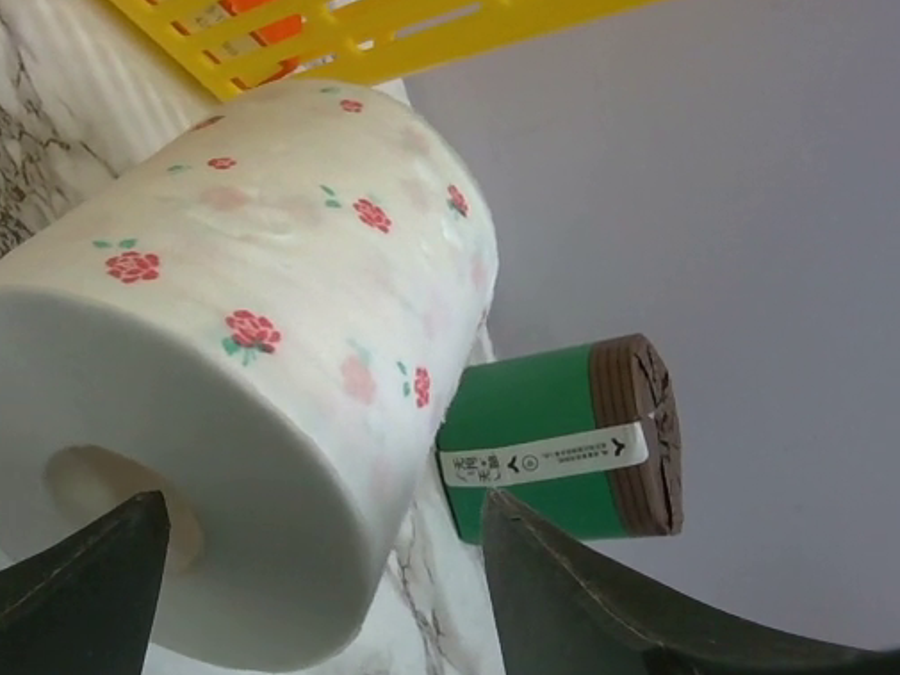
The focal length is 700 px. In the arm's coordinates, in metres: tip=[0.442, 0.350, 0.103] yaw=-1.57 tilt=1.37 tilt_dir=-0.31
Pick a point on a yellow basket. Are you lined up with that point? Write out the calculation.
Yellow basket: pixel (239, 40)
Where the gripper would land if lowered vertically: (75, 547)
Error right in the picture ~ 0.008 m
Error up in the picture ~ 0.166 m
Picture right, in the arm's axes = (cos(yaw), sin(yaw)) = (cos(-1.57), sin(-1.57)) = (0.001, -1.000)
Picture up, in the arm's axes = (-sin(yaw), cos(yaw)) = (1.000, 0.001)
Move = error right * picture right + error up * picture up = 0.008 * (0.001, -1.000) + 0.166 * (1.000, 0.001) = (0.166, -0.008) m
Goal = tip + move = (0.442, 0.350) + (0.166, -0.008) = (0.608, 0.342) m
Distance to move = sqrt(0.166**2 + (-0.008)**2) = 0.166 m
Lined up (within 0.02 m)? 0.166 >= 0.02, so no
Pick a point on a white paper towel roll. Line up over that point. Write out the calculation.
White paper towel roll: pixel (239, 335)
Where the gripper would land if lowered vertically: (75, 547)
Error right in the picture ~ -0.050 m (as if seen from straight overhead; perspective puts the point's pixel right of the landing spot)
Error up in the picture ~ 0.016 m
Picture right, in the arm's axes = (cos(yaw), sin(yaw)) = (cos(-1.57), sin(-1.57)) = (0.001, -1.000)
Picture up, in the arm's axes = (-sin(yaw), cos(yaw)) = (1.000, 0.001)
Move = error right * picture right + error up * picture up = -0.050 * (0.001, -1.000) + 0.016 * (1.000, 0.001) = (0.016, 0.050) m
Goal = tip + move = (0.442, 0.350) + (0.016, 0.050) = (0.458, 0.400) m
Distance to move = sqrt(0.016**2 + 0.050**2) = 0.052 m
Already lined up (within 0.02 m)? 0.052 >= 0.02, so no
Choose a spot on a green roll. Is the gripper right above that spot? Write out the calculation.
Green roll: pixel (571, 428)
Where the gripper would land if lowered vertically: (75, 547)
Error right in the picture ~ 0.213 m
Error up in the picture ~ 0.077 m
Picture right, in the arm's axes = (cos(yaw), sin(yaw)) = (cos(-1.57), sin(-1.57)) = (0.001, -1.000)
Picture up, in the arm's axes = (-sin(yaw), cos(yaw)) = (1.000, 0.001)
Move = error right * picture right + error up * picture up = 0.213 * (0.001, -1.000) + 0.077 * (1.000, 0.001) = (0.077, -0.213) m
Goal = tip + move = (0.442, 0.350) + (0.077, -0.213) = (0.519, 0.137) m
Distance to move = sqrt(0.077**2 + (-0.213)**2) = 0.226 m
Lined up (within 0.02 m)? 0.226 >= 0.02, so no
